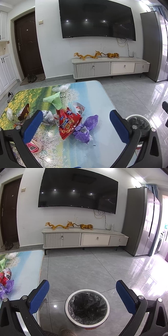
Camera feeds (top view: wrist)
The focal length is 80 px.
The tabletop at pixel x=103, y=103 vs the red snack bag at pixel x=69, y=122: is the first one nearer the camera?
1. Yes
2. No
2
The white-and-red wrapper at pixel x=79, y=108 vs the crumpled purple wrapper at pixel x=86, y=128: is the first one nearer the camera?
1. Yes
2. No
2
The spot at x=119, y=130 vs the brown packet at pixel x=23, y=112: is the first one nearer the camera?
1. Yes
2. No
1
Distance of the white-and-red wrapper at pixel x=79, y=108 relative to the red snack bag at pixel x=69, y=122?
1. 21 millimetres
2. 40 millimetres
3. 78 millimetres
3
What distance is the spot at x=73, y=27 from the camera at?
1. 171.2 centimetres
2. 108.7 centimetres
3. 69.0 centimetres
2
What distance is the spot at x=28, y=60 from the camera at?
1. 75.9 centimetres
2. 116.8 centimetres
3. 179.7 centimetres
3
